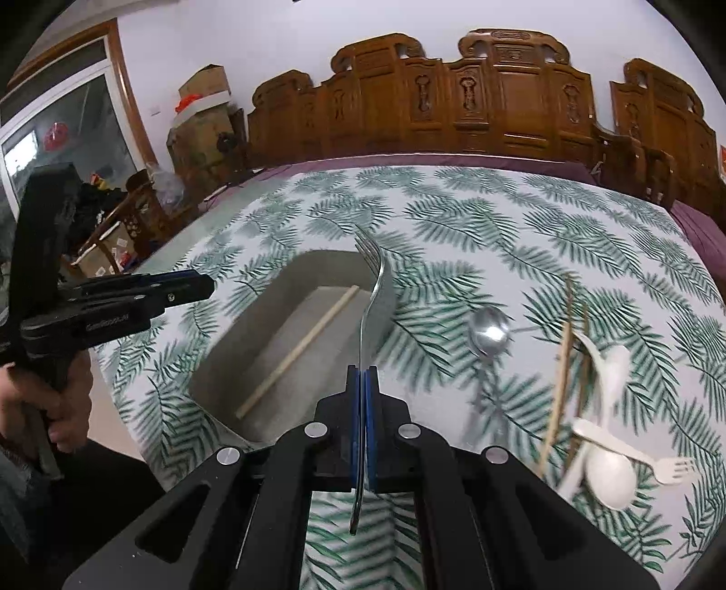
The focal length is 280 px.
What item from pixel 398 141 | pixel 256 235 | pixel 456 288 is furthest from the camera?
pixel 398 141

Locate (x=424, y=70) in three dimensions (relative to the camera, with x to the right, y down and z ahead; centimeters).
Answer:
(30.3, -112.3, 95.4)

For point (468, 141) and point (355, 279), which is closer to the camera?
point (355, 279)

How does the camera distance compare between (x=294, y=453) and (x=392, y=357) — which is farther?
(x=392, y=357)

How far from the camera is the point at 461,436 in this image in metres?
0.184

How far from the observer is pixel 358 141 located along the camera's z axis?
132.3cm

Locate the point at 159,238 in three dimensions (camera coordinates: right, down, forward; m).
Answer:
(-1.014, -0.338, 1.112)

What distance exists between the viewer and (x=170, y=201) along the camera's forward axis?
1466mm

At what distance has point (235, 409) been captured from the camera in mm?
237

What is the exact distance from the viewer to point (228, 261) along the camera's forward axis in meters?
0.484

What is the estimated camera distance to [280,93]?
1373 mm

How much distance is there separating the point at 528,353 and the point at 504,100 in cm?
124.1

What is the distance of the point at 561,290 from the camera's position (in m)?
0.259

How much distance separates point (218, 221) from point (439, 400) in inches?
29.82

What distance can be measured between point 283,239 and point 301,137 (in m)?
1.377

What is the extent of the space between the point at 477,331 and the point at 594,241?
0.287 metres

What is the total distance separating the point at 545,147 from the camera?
86.9cm

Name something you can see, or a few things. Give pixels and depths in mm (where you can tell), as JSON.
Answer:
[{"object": "metal fork", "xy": [380, 268]}, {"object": "tray", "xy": [236, 345], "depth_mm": 255}]
